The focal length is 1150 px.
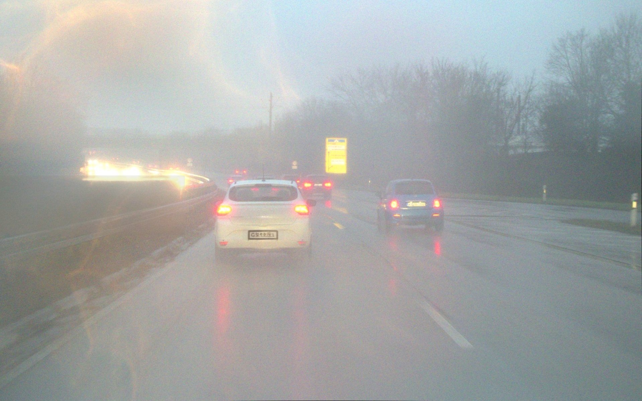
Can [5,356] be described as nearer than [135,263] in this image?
Yes

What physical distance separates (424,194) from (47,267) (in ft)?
51.6

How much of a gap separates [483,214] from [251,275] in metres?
13.0

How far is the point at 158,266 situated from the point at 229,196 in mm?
1668

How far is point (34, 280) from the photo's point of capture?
50.2ft

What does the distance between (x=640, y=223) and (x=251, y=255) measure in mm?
16453

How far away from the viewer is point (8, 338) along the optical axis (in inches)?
420

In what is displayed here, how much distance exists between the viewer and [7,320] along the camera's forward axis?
37.2ft

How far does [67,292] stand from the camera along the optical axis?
14242 mm

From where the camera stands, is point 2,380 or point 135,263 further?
point 135,263

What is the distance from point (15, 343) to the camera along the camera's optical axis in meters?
10.3

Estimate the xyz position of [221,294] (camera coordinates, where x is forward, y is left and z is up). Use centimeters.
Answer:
(1902, 162, -162)

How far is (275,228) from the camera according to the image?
754 inches

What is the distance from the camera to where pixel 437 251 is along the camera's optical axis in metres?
30.7

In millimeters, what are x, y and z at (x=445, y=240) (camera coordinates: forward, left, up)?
(30697, -3393, -1163)

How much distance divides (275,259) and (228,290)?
0.93 m

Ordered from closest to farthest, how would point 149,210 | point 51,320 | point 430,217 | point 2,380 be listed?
point 2,380
point 51,320
point 149,210
point 430,217

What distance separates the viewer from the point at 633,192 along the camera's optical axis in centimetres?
3213

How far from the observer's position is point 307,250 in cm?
1913

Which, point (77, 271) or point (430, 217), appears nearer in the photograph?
point (77, 271)

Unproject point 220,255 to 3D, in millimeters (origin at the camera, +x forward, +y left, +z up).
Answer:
(19202, 1645, -986)

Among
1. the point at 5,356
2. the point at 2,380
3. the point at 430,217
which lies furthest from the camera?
the point at 430,217

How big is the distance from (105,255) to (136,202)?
592 centimetres
